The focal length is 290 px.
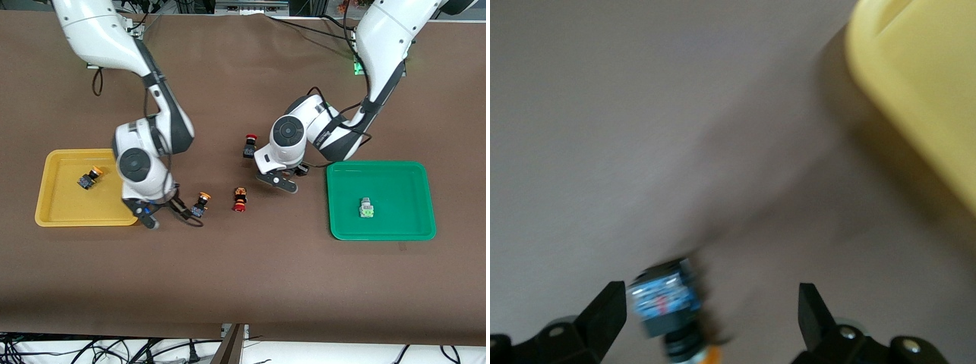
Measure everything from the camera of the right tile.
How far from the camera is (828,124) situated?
0.195m

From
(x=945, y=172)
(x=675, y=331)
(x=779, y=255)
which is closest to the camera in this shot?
(x=945, y=172)

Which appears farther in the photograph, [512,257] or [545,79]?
[512,257]

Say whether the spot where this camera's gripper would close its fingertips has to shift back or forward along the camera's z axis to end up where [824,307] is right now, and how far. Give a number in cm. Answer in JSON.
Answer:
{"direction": "back", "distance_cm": 4.1}

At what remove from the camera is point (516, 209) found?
0.214m

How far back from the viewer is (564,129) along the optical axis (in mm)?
204

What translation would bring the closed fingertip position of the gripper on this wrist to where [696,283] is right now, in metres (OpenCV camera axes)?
(-0.018, 0.014, 0.053)

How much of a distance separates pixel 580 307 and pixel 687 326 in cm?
9.1

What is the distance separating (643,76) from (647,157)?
5.5cm

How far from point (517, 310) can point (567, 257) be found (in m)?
0.061

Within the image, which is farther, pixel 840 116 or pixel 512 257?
pixel 512 257

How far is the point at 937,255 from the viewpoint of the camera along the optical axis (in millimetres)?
207

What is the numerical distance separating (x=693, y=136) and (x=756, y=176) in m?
0.052

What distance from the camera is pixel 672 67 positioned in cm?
19.5

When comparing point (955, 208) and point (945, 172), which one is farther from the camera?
point (955, 208)

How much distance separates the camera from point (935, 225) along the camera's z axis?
0.203m

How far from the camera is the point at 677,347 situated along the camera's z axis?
0.624 ft

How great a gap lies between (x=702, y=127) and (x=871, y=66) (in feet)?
0.356

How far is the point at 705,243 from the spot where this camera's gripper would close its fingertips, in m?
0.052

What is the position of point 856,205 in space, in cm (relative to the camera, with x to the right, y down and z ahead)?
(8.5, 1.6, 20.4)

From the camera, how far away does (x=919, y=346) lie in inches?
3.73

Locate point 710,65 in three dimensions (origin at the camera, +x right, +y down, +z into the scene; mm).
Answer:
(-16, -78, 194)

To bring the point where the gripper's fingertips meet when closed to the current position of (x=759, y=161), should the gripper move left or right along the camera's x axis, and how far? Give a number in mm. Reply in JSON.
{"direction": "right", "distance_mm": 28}

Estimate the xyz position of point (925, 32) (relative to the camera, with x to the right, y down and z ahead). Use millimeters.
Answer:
(121, -96, 185)

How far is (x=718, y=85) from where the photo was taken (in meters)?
0.196

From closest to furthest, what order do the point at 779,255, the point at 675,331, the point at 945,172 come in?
the point at 945,172
the point at 675,331
the point at 779,255

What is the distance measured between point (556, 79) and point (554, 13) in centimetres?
4.3
